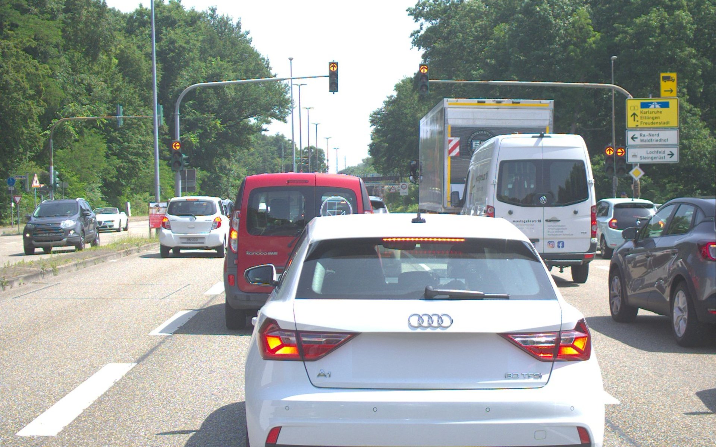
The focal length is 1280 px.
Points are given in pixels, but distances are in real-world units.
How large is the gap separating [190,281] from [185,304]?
4963 mm

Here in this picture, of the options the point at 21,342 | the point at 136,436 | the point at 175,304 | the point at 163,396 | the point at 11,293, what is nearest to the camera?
the point at 136,436

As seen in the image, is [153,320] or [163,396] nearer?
[163,396]

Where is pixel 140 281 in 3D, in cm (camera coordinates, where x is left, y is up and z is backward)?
(376, -109, -2228)

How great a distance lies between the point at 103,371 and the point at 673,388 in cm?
477

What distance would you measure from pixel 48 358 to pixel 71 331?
7.75ft

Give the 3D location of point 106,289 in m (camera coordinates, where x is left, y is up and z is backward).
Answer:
(3.97, -1.12, -20.37)

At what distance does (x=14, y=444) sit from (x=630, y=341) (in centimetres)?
772

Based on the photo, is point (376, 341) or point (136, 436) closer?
point (376, 341)

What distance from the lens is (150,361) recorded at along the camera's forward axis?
11.6 meters

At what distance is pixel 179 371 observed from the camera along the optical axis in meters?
11.0

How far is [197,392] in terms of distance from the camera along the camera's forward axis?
9.82 meters

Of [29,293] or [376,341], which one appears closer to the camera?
[376,341]

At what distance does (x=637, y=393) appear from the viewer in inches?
395

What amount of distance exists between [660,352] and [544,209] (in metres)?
9.50

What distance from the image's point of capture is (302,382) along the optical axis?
5.76m

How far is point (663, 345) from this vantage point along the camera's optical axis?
13.3 m

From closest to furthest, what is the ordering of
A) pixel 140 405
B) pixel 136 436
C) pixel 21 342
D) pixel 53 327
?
pixel 136 436
pixel 140 405
pixel 21 342
pixel 53 327

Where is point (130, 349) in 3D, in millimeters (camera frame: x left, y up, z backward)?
(2205, -1272, -12507)

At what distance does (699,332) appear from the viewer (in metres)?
12.8

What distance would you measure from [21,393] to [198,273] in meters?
15.0

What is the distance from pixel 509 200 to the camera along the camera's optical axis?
2202 cm

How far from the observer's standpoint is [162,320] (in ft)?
51.0
